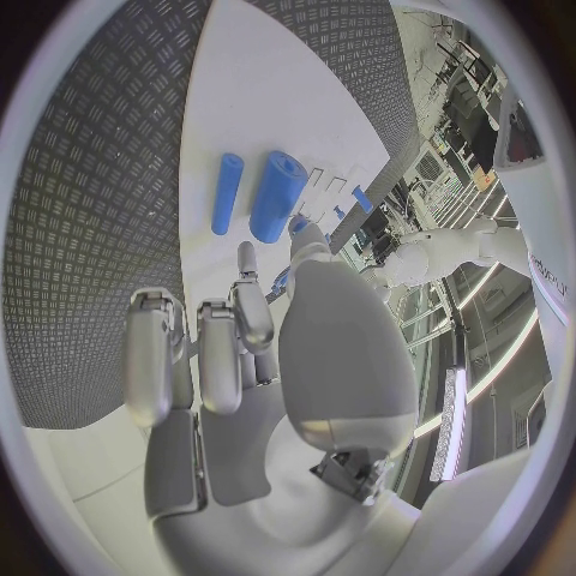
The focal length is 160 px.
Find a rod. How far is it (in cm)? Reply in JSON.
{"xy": [226, 191], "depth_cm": 9.6}
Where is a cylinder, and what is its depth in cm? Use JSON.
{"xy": [277, 196], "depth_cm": 11.2}
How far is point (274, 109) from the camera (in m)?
0.081
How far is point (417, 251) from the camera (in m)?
0.346
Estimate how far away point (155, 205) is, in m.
0.081
